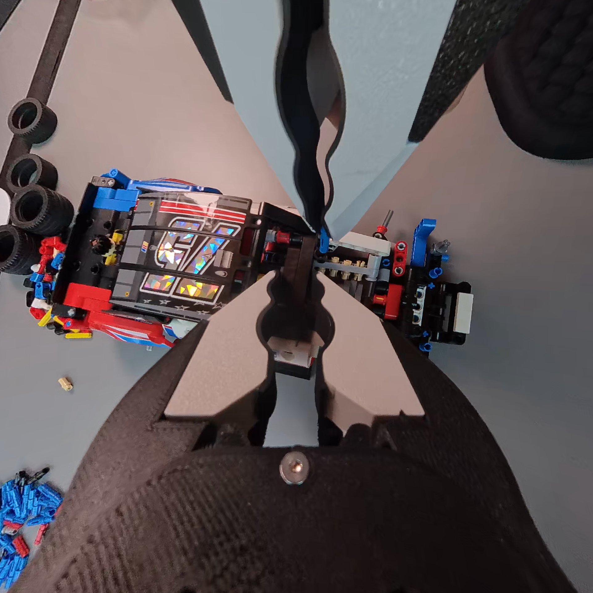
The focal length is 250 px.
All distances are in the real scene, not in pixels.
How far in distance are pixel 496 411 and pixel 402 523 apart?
0.168 meters

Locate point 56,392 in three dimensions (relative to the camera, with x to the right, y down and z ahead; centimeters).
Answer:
(-21.0, 8.4, 21.8)

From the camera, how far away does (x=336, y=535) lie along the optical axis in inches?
1.65

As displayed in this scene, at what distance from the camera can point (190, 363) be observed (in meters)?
0.077

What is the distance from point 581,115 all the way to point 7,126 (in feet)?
1.709

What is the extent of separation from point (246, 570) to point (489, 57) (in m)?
0.309

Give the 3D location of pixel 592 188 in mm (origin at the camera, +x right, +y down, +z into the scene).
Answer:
(203, -74, 172)

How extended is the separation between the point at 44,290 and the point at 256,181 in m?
0.218

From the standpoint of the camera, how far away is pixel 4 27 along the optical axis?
0.301m

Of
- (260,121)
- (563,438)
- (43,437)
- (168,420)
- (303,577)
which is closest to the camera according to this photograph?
(303,577)

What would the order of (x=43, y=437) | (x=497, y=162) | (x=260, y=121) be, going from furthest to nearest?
(x=43, y=437), (x=497, y=162), (x=260, y=121)

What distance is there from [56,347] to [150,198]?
7.10 inches

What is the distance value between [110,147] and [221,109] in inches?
4.69

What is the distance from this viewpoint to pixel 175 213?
0.471ft

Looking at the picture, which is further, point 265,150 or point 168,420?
point 265,150

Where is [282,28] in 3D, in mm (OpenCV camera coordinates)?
(-4, -66, 61)

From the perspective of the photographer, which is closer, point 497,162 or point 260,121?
point 260,121

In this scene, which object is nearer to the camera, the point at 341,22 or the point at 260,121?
the point at 341,22

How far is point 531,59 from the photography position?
174 millimetres

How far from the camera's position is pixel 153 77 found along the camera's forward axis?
0.252 metres

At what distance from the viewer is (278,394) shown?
0.615 ft

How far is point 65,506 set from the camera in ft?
0.156

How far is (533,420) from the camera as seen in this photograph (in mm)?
159
